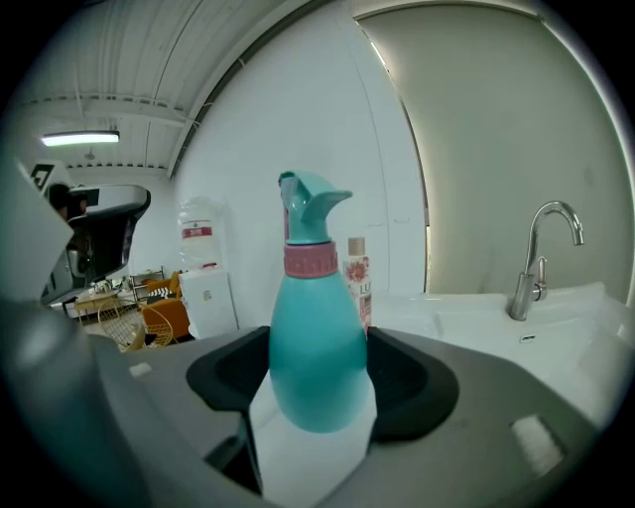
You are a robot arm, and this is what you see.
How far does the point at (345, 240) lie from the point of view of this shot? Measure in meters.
approx. 0.459 meters
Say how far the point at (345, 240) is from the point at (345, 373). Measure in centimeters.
approx. 41.0 centimeters
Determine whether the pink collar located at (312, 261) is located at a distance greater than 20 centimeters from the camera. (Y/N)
N
